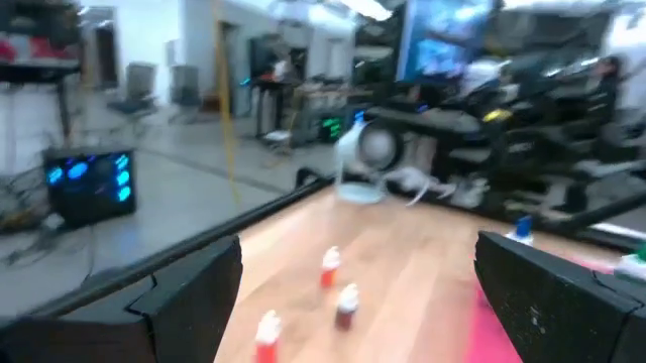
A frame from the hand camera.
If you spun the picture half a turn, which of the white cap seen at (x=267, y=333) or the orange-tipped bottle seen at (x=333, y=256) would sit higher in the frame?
the white cap
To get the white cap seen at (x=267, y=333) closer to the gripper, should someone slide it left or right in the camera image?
right
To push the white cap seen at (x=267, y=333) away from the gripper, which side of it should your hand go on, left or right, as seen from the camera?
right
